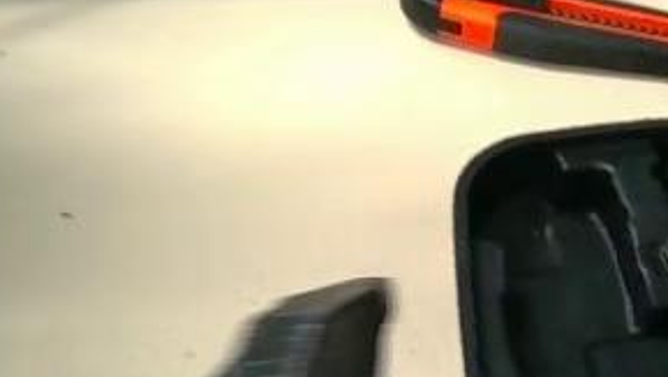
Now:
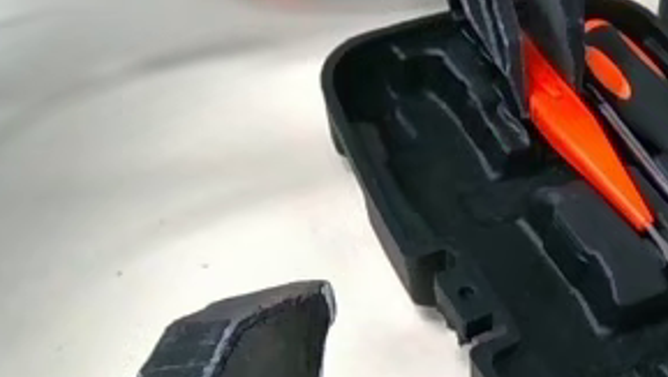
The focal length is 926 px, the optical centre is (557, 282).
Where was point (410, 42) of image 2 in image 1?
[578, 151]
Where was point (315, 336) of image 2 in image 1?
on the gripper
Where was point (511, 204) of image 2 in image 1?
[647, 371]
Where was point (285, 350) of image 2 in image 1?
on the gripper
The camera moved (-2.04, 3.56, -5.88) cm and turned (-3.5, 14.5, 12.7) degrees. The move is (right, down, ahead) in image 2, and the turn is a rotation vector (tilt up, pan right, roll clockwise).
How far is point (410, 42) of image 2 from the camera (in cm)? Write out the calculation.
In image 1: (578, 151)
Lens distortion: small
With the camera's turn undone = (578, 151) rotated by (3.5, -14.5, -12.7) degrees = (303, 113)
Disparity in x = 303 − 410 = -107 px
Pixels from centre = 303 − 557 = -254 px
Depth = (focal length × move right − pixels from centre × move ahead) / disparity = (926 × (-2.04) − (-254) × (-5.88)) / (-107) = (-1889.04 − 1493.52) / (-107) = -3382.56 / (-107) = 31.6 cm
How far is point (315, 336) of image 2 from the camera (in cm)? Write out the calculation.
In image 1: it moves with the camera, so can't triangulate
Depth ≈ 9.8 cm
